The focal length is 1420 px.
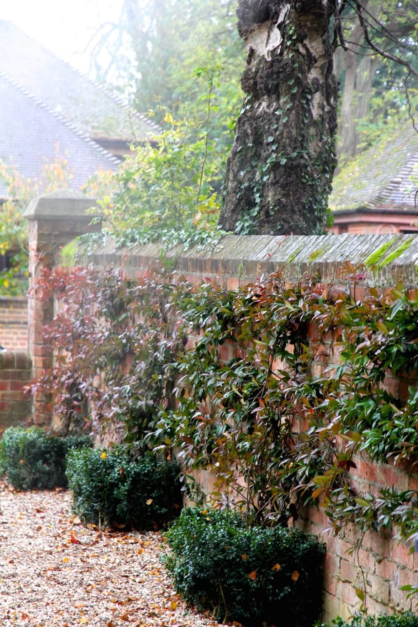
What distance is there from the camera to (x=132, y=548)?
9.31 metres

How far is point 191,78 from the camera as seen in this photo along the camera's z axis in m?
44.9

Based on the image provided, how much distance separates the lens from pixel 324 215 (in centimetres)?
1105

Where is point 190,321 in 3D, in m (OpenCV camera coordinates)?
(-0.12, 0.05, 9.32)

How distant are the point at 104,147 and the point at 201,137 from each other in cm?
3125

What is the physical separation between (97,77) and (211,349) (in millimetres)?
44496

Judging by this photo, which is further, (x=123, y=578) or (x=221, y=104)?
(x=221, y=104)

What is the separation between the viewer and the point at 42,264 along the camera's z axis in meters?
16.8

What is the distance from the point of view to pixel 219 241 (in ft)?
31.3

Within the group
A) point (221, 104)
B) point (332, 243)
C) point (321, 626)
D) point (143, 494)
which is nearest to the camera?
point (321, 626)

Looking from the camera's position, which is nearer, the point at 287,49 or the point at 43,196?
the point at 287,49

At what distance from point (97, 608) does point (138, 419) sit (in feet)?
12.2

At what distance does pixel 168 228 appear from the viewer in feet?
44.5

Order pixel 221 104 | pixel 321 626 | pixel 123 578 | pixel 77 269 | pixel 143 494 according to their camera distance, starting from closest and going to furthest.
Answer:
pixel 321 626, pixel 123 578, pixel 143 494, pixel 77 269, pixel 221 104

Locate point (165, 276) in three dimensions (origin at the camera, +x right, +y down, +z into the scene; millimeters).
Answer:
(-325, -279, 10586)

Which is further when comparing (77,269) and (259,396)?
(77,269)

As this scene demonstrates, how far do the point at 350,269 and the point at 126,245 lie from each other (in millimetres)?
7123

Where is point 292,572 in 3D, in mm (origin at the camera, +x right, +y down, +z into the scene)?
(387, 1210, 6617)

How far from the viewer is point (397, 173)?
1267 inches

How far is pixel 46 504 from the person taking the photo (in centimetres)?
1223

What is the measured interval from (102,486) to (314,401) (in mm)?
3742

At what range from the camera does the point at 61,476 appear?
44.5ft

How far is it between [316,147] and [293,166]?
0.35 m
